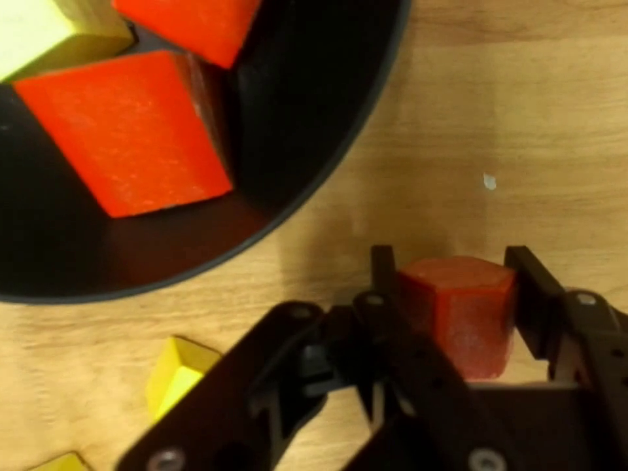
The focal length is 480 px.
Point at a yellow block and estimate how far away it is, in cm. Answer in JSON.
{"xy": [187, 360], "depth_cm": 17.5}
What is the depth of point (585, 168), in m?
0.178
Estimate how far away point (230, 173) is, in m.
0.146
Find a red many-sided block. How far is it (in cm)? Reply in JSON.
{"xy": [204, 25], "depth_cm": 13.1}
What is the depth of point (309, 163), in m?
0.115
